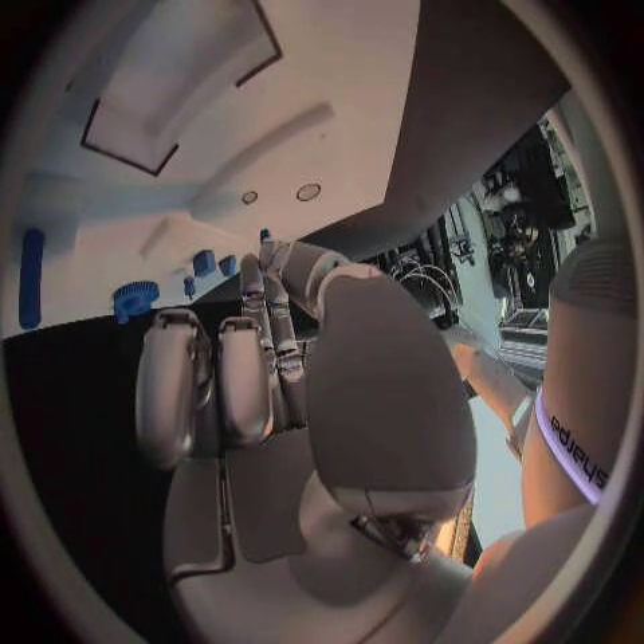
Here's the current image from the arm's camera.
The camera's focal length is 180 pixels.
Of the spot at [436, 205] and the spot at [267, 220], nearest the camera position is the spot at [267, 220].
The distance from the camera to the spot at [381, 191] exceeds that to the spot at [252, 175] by 9 centimetres.
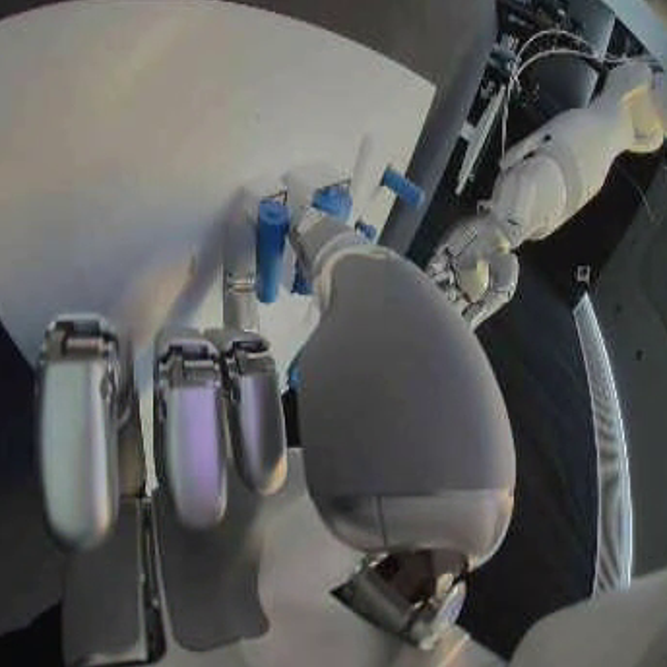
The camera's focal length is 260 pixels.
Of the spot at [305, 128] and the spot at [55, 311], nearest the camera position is the spot at [55, 311].
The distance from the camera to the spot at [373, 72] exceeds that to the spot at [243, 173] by 4 centimetres.
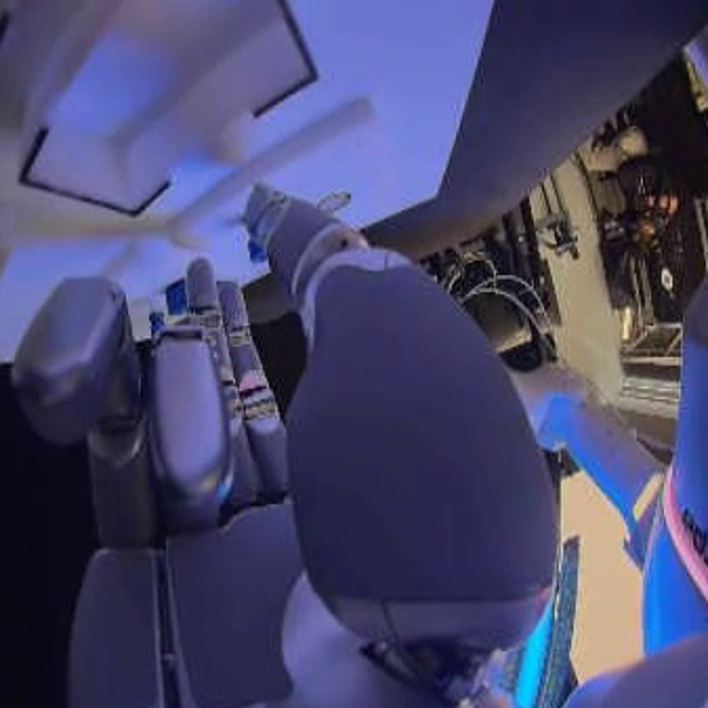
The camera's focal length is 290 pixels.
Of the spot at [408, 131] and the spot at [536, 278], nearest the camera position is the spot at [408, 131].
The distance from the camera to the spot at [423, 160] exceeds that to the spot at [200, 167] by 8 centimetres.
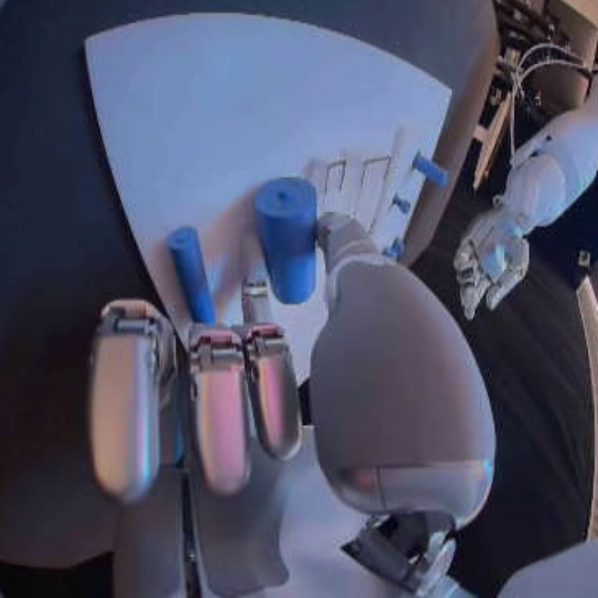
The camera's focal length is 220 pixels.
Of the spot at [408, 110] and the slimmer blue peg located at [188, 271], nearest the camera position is the slimmer blue peg located at [188, 271].
